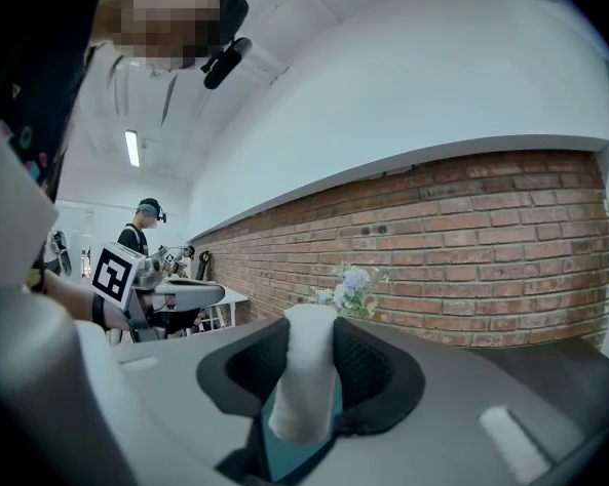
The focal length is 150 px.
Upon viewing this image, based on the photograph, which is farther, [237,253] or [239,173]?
[237,253]

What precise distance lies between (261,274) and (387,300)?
864 millimetres

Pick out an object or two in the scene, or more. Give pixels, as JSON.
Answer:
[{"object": "white roll", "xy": [301, 392]}]

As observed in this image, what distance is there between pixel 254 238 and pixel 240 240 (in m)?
0.252

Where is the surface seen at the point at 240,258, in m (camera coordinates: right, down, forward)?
(-0.580, 0.145, 1.358)

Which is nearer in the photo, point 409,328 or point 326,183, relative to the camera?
point 409,328

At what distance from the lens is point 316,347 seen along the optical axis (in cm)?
9.9

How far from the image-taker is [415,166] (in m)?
0.475

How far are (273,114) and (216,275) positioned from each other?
6.187ft

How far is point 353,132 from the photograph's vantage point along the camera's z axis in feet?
1.694

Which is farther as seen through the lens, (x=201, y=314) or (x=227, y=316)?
(x=227, y=316)

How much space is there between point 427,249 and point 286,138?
2.988ft

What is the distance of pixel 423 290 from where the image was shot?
0.442m

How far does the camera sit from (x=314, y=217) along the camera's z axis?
0.802 meters

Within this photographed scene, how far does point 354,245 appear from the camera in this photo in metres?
0.641

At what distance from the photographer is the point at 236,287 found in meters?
1.394

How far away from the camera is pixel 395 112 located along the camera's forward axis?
399 mm

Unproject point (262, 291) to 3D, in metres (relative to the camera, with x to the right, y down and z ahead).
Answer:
(-0.310, 0.356, 1.089)
